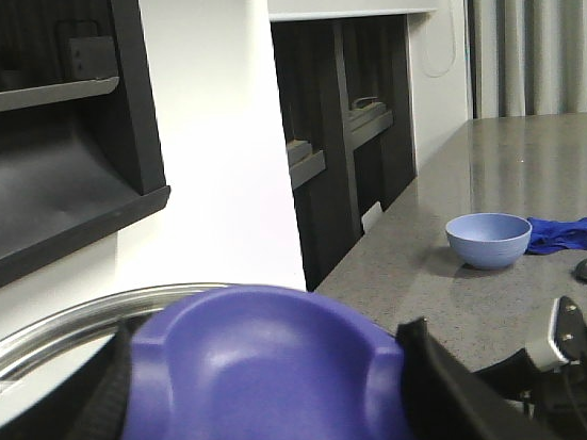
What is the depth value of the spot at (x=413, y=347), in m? That's 0.107m.
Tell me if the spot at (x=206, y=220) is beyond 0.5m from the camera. Yes.
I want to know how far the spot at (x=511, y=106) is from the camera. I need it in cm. The depth is 249.8cm.
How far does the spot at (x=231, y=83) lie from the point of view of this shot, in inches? That's 28.3in.
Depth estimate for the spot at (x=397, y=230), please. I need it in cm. I'd say 125.1cm.
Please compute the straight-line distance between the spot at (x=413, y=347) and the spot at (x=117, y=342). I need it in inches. Just about 2.3in.
